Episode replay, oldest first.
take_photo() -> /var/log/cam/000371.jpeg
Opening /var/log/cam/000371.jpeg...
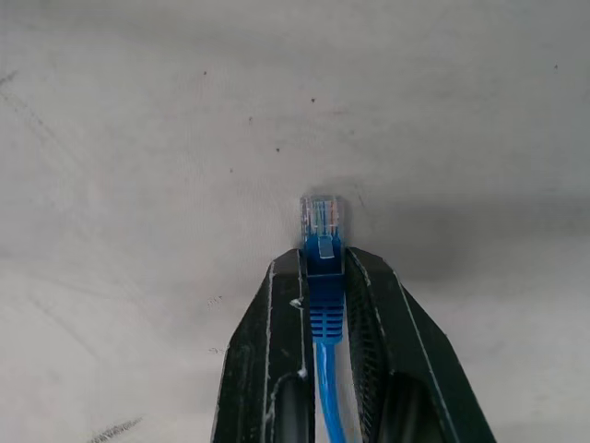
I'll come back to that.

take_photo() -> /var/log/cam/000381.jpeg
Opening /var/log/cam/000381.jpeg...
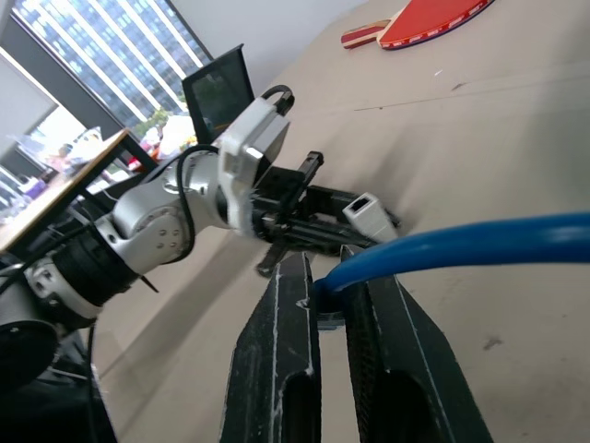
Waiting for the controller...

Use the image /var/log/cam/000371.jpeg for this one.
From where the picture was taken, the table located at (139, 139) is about 9.2 cm away.
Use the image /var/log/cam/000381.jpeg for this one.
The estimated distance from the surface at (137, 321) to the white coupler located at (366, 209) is 26.7 cm.
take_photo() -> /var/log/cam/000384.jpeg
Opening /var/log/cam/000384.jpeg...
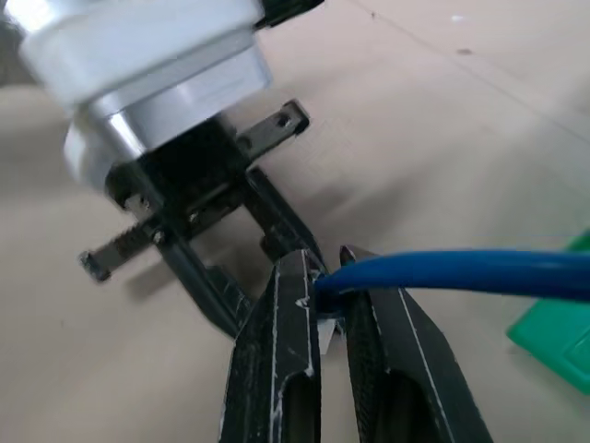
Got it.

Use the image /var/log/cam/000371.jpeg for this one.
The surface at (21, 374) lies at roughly 11.0 cm from the camera.
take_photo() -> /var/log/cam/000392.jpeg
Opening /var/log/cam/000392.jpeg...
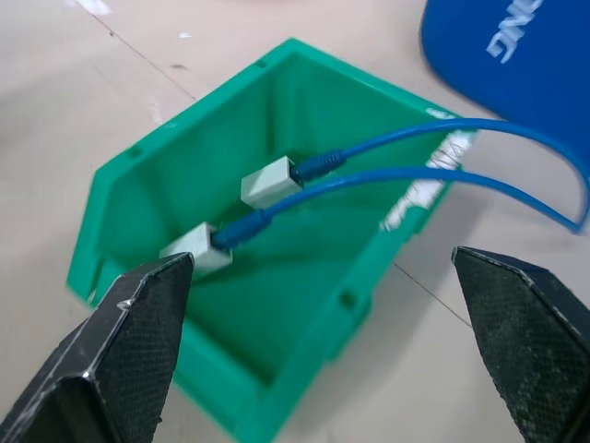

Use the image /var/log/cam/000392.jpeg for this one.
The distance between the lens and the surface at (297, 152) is 22.7 cm.
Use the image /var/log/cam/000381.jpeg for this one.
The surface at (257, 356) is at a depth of 6.2 cm.
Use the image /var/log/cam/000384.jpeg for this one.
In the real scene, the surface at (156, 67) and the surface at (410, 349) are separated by 7.5 cm, point to point.
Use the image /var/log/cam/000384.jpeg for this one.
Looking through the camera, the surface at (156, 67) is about 7.6 cm away.
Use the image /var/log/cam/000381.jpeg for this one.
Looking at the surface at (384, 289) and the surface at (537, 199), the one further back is the surface at (537, 199).
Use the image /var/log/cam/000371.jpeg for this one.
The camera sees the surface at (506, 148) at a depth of 9.6 cm.
